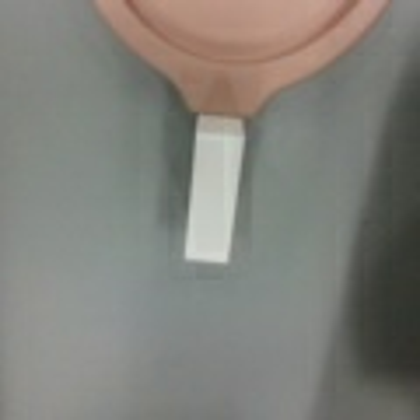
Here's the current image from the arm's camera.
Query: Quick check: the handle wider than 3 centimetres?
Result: nope
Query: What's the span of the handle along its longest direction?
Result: approx. 6.1 centimetres
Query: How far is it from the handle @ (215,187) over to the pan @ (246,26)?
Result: approx. 6.9 centimetres
